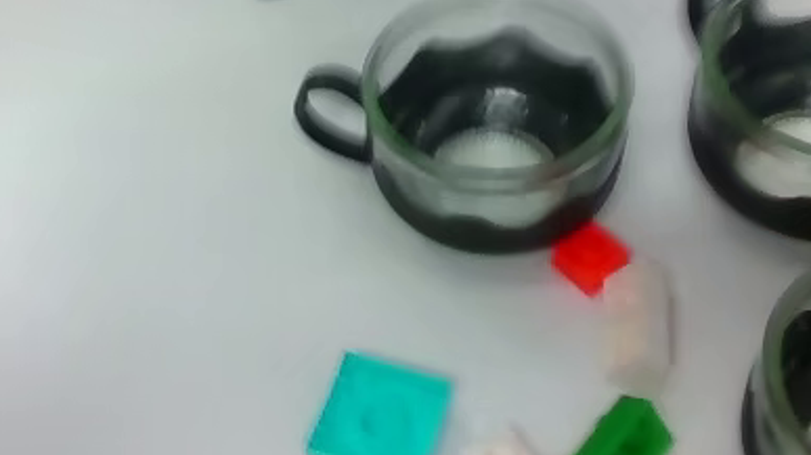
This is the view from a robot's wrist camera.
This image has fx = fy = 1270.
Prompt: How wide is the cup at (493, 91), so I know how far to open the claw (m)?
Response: 0.080 meters.

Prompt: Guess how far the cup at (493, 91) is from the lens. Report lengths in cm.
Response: 40.5 centimeters.

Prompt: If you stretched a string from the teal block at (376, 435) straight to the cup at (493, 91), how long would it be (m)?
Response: 0.122 meters.

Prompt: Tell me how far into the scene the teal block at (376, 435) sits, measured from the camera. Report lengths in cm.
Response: 34.5 centimeters.

